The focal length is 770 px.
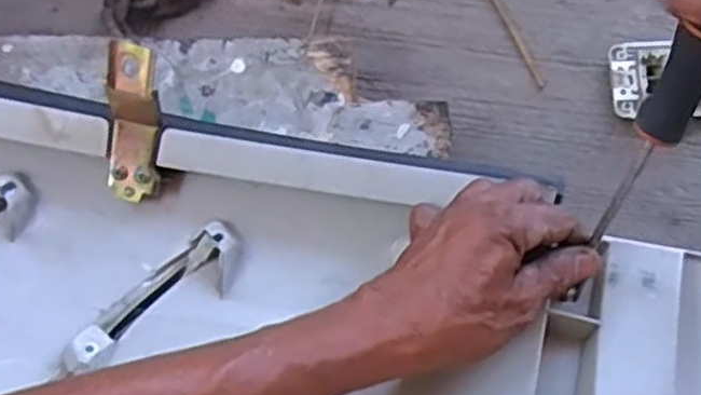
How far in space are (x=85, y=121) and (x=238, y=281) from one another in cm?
12.7

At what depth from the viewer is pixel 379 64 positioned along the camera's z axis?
0.633 m

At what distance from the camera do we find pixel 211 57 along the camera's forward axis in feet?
1.958

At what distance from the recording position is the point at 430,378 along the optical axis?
0.427 meters

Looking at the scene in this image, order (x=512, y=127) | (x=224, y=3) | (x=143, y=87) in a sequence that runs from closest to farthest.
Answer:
(x=143, y=87)
(x=512, y=127)
(x=224, y=3)

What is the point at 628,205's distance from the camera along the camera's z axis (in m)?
0.571

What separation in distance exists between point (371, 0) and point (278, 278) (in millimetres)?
280

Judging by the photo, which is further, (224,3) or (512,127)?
(224,3)

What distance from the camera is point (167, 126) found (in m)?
0.479

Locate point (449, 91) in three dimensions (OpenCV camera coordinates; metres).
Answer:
(0.080, -0.084, 0.617)

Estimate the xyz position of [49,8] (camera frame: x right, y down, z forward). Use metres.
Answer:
(-0.240, -0.153, 0.694)

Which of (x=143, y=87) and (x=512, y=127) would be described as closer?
(x=143, y=87)

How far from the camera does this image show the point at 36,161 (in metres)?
0.505

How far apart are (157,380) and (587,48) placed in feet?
1.449

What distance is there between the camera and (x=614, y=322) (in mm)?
421

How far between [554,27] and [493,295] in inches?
13.00

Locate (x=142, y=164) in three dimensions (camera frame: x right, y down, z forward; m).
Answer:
(-0.118, -0.018, 0.482)

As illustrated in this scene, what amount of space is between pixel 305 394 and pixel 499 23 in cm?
39.7

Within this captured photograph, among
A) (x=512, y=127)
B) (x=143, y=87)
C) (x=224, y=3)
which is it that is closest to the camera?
(x=143, y=87)

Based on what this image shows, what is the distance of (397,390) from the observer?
42.6 centimetres

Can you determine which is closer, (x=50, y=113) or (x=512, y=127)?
(x=50, y=113)

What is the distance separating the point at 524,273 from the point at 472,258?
36 mm

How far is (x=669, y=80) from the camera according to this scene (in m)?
0.338
